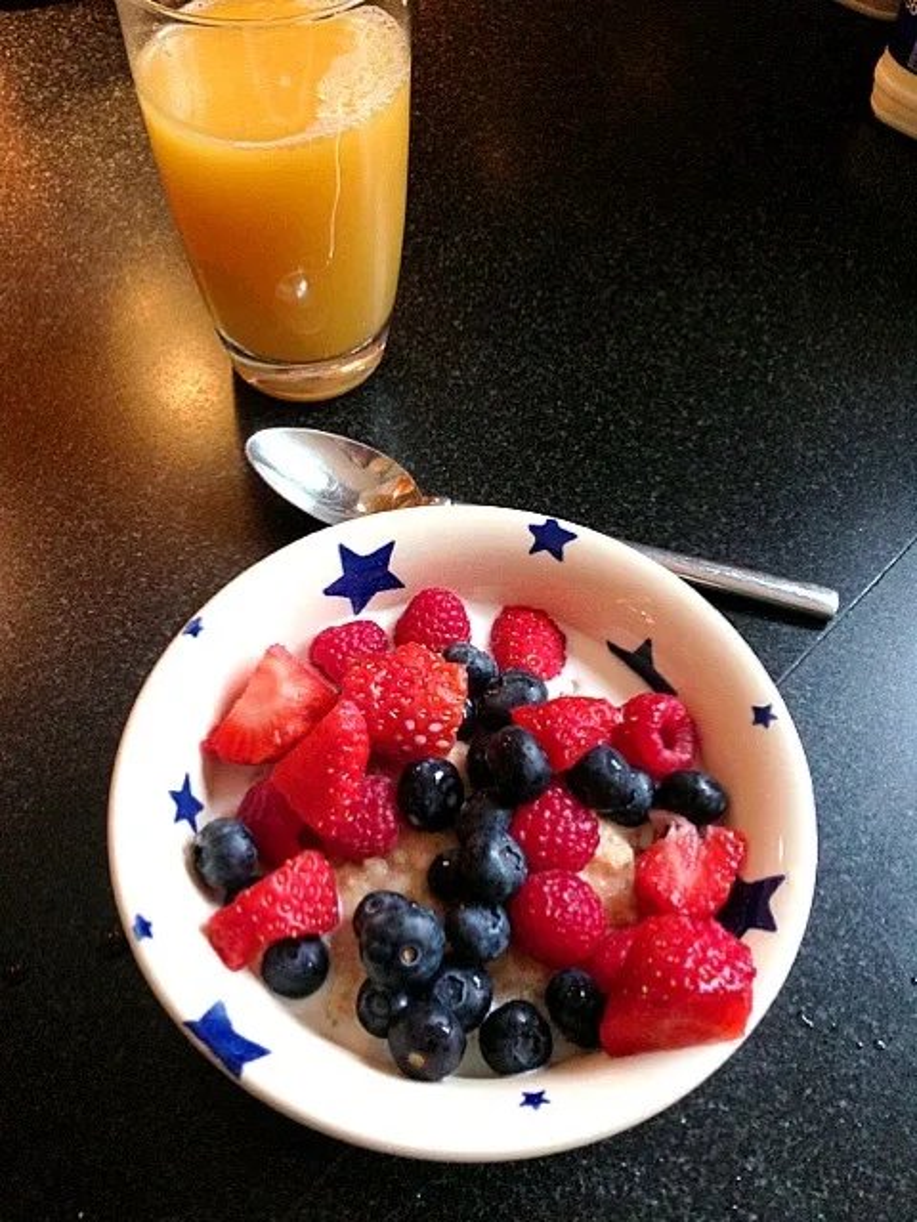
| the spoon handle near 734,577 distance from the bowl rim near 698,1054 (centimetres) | 17.2 |
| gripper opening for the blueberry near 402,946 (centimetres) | 2.0 |
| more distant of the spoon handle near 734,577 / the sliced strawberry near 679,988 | spoon handle |
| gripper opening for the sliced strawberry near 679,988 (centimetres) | 2.9 |
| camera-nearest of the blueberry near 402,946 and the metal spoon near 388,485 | blueberry |
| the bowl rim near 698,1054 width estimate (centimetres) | 15.6 |
